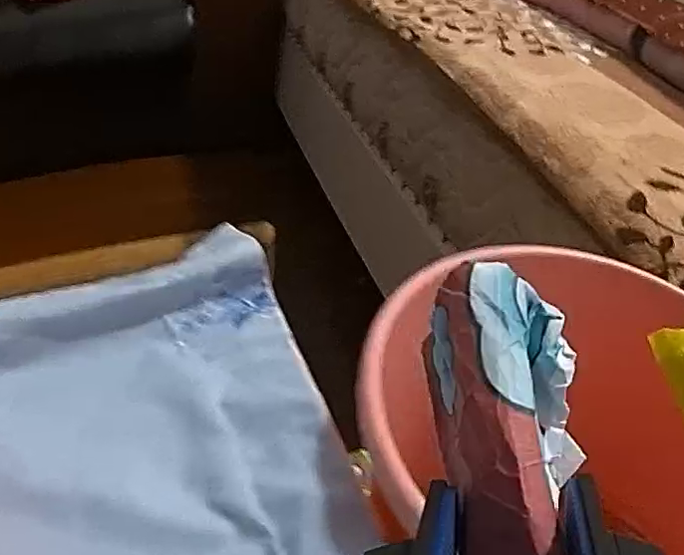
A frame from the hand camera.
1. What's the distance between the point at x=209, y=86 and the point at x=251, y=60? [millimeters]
approx. 104 millimeters
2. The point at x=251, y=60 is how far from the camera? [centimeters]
approx. 127.3 centimeters
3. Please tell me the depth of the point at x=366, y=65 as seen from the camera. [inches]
approx. 34.3 inches
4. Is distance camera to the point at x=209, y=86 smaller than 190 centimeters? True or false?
true
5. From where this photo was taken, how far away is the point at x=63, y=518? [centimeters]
approx. 21.1 centimeters
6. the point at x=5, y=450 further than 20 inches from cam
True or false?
false
